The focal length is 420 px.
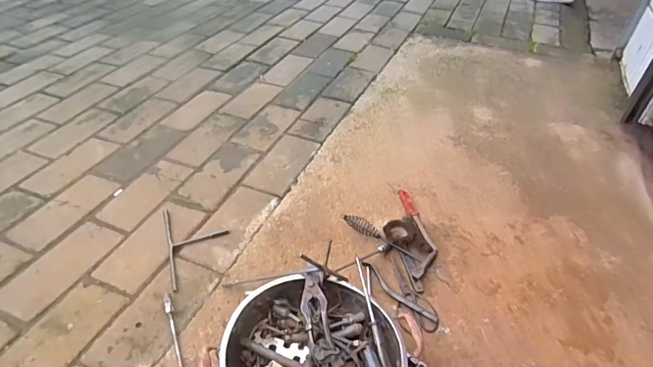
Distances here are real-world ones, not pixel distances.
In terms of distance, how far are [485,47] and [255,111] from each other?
137.4 cm

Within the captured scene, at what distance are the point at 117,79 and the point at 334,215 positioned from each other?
117.1 centimetres

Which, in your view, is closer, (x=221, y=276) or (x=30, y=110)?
(x=221, y=276)

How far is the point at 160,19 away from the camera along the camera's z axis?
2.295m

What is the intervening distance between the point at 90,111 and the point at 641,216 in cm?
190.1

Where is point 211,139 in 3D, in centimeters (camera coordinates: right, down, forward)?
(-39.0, -15.0, 141.8)

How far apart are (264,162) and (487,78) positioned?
1189 millimetres

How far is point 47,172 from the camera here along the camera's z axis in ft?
4.154

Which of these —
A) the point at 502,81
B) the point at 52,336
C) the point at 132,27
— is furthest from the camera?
the point at 132,27

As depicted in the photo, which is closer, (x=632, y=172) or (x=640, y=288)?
(x=640, y=288)

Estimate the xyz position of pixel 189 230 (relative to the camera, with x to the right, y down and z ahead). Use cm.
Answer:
(-35.7, 12.3, 109.1)

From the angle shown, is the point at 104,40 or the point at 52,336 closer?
the point at 52,336

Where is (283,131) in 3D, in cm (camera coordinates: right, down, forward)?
(-15.1, -18.3, 146.5)

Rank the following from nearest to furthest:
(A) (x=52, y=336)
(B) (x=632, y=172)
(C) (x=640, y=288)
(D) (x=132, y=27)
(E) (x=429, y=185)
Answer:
1. (A) (x=52, y=336)
2. (C) (x=640, y=288)
3. (E) (x=429, y=185)
4. (B) (x=632, y=172)
5. (D) (x=132, y=27)

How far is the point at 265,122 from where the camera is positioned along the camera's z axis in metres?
1.504

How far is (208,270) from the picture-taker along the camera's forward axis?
1.001m

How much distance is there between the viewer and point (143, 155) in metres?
1.347

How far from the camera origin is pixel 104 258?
1012 millimetres

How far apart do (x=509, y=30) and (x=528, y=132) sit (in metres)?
1.292

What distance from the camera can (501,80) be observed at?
1947mm

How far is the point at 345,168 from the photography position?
133.0 cm

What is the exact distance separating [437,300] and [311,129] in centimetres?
76.4

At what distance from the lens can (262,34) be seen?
7.036ft
